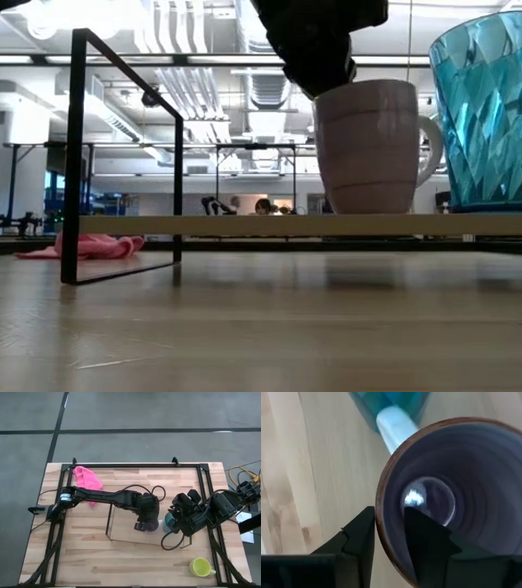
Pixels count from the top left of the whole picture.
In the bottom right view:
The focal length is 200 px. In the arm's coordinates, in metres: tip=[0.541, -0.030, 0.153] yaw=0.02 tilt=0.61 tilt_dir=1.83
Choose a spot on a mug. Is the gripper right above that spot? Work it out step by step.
Mug: at (492, 491)
Where the gripper would land: (390, 514)
Error right in the picture ≈ 0.061 m
Error up in the picture ≈ 0.014 m
Picture right, in the arm's axes = (cos(yaw), sin(yaw)) = (cos(0.02), sin(0.02)) = (1.000, 0.020)
Picture up, in the arm's axes = (-sin(yaw), cos(yaw)) = (-0.020, 1.000)
Move = error right * picture right + error up * picture up = 0.061 * (1.000, 0.020) + 0.014 * (-0.020, 1.000) = (0.061, 0.015) m
Goal = tip + move = (0.541, -0.030) + (0.061, 0.015) = (0.602, -0.015) m
Length of the move = sqrt(0.061^2 + 0.015^2) = 0.063 m
Lined up (within 0.02 m)? 0.063 >= 0.02, so no
